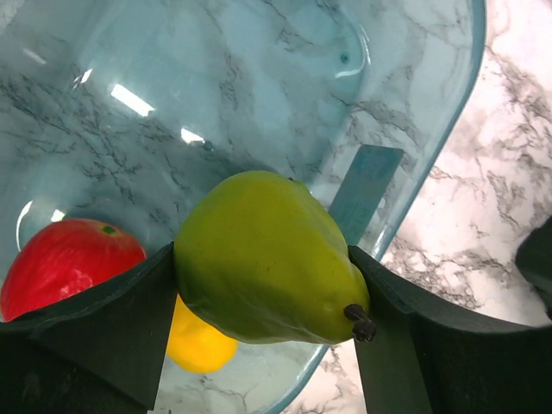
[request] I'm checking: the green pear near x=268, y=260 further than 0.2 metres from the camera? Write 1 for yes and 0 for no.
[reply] 0
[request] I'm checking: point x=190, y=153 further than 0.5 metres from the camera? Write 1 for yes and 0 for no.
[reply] 0
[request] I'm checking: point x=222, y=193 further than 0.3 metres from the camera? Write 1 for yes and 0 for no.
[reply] 0
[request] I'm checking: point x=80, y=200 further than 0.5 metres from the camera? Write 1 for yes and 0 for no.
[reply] 0
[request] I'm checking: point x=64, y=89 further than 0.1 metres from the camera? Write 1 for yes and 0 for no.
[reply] 1
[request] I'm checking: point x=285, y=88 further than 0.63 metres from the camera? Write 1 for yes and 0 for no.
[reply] 0
